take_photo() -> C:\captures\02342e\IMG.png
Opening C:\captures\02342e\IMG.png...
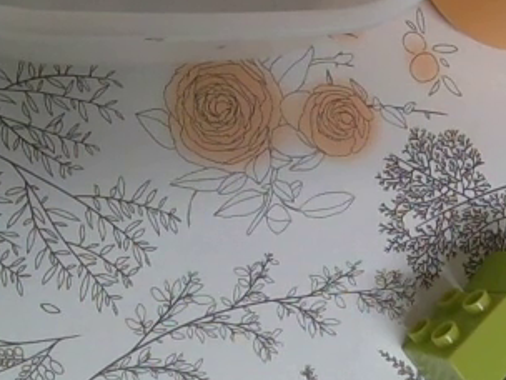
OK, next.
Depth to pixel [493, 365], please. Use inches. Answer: Pixel [493, 365] sits about 7.9 inches away.
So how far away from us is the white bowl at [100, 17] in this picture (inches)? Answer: The depth is 5.8 inches.
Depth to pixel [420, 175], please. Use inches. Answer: Its depth is about 9.4 inches.
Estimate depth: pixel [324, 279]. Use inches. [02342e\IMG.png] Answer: It's roughly 8.8 inches from the lens.
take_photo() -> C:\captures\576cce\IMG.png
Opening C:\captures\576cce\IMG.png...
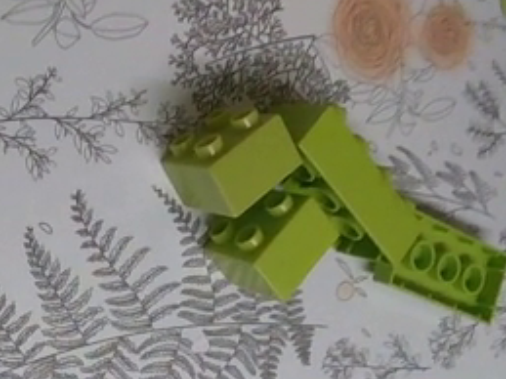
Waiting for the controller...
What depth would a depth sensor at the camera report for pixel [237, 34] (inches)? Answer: Somewhere near 10.8 inches.
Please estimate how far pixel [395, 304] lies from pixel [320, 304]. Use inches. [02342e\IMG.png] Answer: 1.1 inches
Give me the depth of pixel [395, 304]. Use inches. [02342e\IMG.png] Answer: Its depth is about 9.0 inches.
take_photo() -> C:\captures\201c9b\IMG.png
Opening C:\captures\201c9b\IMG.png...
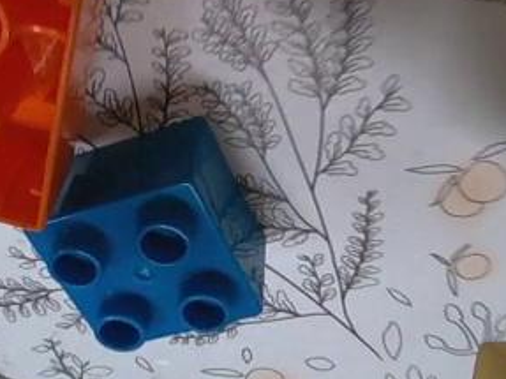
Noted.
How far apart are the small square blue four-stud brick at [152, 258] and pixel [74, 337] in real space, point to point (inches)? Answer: Looks like 2.3 inches.
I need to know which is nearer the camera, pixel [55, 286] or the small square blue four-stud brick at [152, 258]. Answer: The small square blue four-stud brick at [152, 258].
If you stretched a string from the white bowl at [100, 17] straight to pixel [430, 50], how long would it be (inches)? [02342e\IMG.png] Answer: The distance is about 5.6 inches.
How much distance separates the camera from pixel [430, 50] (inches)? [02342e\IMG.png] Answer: Approximately 9.6 inches.
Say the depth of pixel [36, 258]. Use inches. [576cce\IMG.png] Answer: Pixel [36, 258] sits about 9.3 inches away.
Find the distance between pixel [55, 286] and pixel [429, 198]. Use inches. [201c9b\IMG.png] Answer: I get 3.1 inches.
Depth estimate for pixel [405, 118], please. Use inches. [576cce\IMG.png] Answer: 12.8 inches or so.
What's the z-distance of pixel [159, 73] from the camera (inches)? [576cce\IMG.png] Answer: It's about 10.1 inches away.
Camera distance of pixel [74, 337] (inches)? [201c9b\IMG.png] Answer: Maybe 6.2 inches.
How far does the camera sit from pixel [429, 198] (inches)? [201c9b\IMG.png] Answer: About 5.1 inches from the camera.
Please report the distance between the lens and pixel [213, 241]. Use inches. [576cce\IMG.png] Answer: Close to 10.6 inches.
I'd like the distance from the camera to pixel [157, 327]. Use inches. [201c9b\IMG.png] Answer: About 5.0 inches.
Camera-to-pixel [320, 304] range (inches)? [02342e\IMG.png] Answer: Somewhere near 8.8 inches.
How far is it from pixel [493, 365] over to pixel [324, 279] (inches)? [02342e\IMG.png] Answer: The distance is about 2.5 inches.
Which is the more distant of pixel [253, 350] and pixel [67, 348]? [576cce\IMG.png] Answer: Pixel [253, 350] is more distant.
